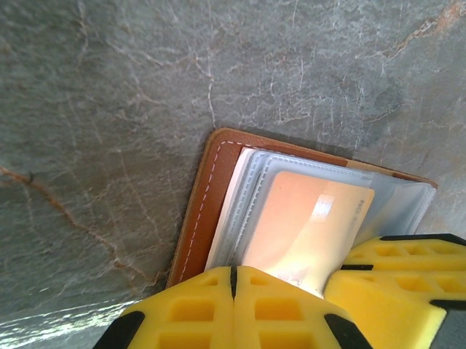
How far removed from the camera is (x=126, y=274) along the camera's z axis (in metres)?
0.082

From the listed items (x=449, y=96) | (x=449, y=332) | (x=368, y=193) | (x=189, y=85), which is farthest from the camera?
(x=449, y=96)

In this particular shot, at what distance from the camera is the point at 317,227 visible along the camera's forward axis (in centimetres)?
10.3

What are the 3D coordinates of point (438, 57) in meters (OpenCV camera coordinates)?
(0.087, -0.049, 0.119)

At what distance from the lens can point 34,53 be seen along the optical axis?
0.168 ft

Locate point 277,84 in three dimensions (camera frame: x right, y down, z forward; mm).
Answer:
(14, -26, 82)

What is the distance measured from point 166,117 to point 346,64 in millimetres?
62

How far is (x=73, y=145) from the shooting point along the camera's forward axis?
0.199ft

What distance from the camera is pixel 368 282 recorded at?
0.107 m

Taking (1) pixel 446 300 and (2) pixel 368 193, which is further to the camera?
(2) pixel 368 193

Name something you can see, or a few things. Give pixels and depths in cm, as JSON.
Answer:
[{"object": "grey table", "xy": [109, 109], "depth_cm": 6.1}, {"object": "holder", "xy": [198, 218], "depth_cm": 8.2}]

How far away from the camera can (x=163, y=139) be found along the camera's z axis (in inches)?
2.79

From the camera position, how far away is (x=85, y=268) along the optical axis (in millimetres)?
74

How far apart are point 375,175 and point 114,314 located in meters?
0.111

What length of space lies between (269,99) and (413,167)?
0.110 meters

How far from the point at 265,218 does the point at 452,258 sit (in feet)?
0.292

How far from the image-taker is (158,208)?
78mm

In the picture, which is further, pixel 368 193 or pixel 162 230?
pixel 368 193
